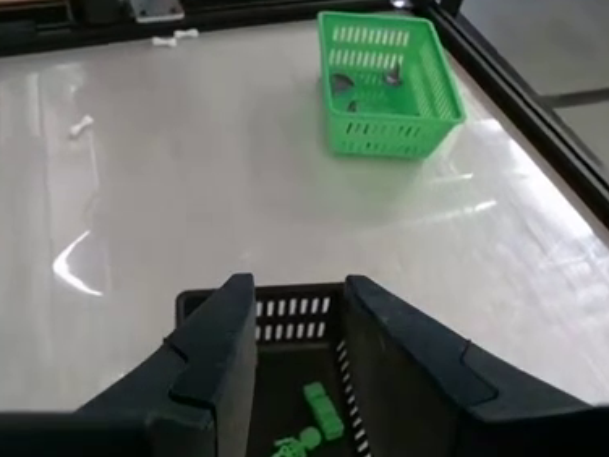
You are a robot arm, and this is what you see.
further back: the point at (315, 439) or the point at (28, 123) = point at (28, 123)
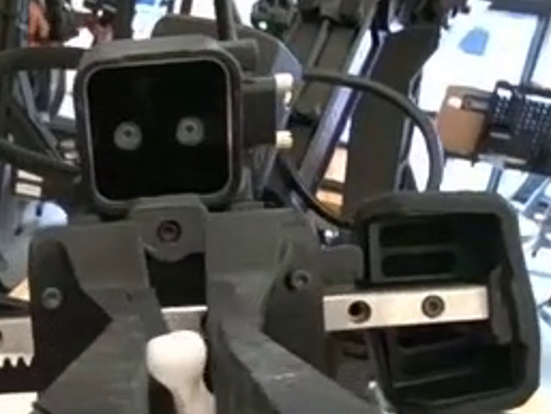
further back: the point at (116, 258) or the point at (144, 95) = point at (144, 95)
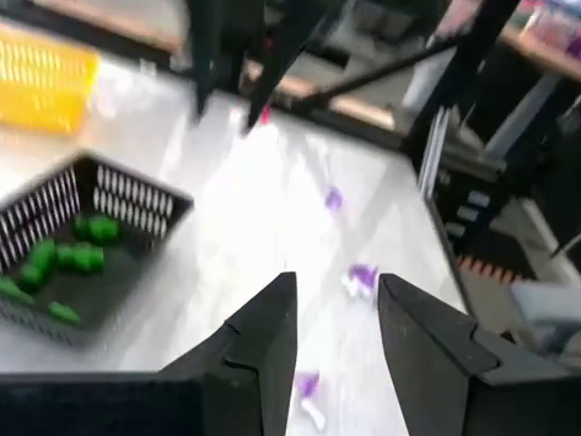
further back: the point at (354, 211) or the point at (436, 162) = point at (436, 162)
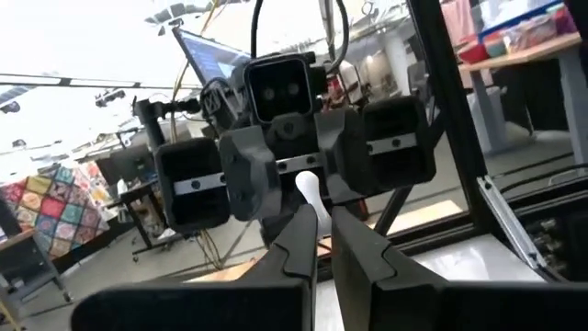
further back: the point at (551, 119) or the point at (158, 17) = point at (158, 17)
